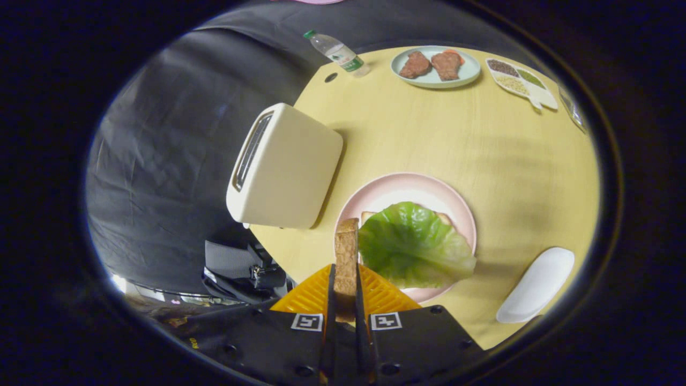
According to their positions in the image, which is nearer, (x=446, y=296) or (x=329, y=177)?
(x=446, y=296)

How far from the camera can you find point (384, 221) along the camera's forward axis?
22.5 centimetres

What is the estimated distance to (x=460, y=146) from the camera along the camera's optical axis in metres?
0.21

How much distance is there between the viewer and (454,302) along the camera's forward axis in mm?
170

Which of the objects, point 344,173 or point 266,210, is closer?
point 266,210

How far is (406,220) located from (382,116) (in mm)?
238

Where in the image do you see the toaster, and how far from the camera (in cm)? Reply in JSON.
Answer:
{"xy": [284, 167], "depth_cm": 25.2}

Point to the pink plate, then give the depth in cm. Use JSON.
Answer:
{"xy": [461, 214], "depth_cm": 18.7}

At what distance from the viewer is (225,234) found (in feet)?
2.59

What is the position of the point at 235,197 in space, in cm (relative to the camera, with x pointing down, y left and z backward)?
(-0.6, 18.7, -25.0)

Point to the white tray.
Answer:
(536, 285)

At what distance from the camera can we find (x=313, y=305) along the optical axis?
0.08 m

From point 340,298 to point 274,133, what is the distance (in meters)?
0.24

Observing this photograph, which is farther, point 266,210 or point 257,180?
point 266,210

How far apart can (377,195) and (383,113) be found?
0.20 meters

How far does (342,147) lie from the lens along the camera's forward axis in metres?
0.35

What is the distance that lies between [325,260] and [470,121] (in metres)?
0.39

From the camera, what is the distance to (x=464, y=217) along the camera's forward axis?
182 millimetres

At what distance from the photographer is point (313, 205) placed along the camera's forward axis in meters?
0.32

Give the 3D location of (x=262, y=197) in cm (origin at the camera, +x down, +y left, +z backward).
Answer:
(-0.5, 12.6, -24.1)

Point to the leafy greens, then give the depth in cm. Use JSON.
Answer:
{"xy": [412, 245], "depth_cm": 20.9}
